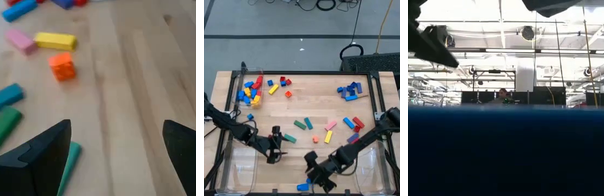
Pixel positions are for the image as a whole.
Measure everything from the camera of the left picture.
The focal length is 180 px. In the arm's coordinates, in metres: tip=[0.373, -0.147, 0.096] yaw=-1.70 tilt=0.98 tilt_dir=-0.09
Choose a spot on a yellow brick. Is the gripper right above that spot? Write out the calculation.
Yellow brick: pixel (56, 39)
Spot straight below the gripper: (116, 171)
Gap right in the image ≈ -0.090 m
Gap up in the image ≈ 0.213 m
Image right, in the arm's axes = (cos(yaw), sin(yaw)) = (cos(-1.70), sin(-1.70)) = (-0.129, -0.992)
Image up, in the arm's axes = (-sin(yaw), cos(yaw)) = (0.992, -0.129)
Move = gap right * image right + gap up * image up = -0.090 * (-0.129, -0.992) + 0.213 * (0.992, -0.129) = (0.223, 0.062) m
New position = tip + move = (0.373, -0.147) + (0.223, 0.062) = (0.596, -0.085) m
Length of the move = sqrt(0.223^2 + 0.062^2) = 0.231 m
Lined up (within 0.02 m)? 0.231 >= 0.02, so no
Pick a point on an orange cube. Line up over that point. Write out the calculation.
Orange cube: pixel (62, 65)
Spot straight below the gripper: (116, 171)
Gap right in the image ≈ -0.068 m
Gap up in the image ≈ 0.135 m
Image right, in the arm's axes = (cos(yaw), sin(yaw)) = (cos(-1.70), sin(-1.70)) = (-0.129, -0.992)
Image up, in the arm's axes = (-sin(yaw), cos(yaw)) = (0.992, -0.129)
Move = gap right * image right + gap up * image up = -0.068 * (-0.129, -0.992) + 0.135 * (0.992, -0.129) = (0.143, 0.050) m
New position = tip + move = (0.373, -0.147) + (0.143, 0.050) = (0.516, -0.097) m
Length of the move = sqrt(0.143^2 + 0.050^2) = 0.151 m
Already lined up (within 0.02 m)? 0.151 >= 0.02, so no
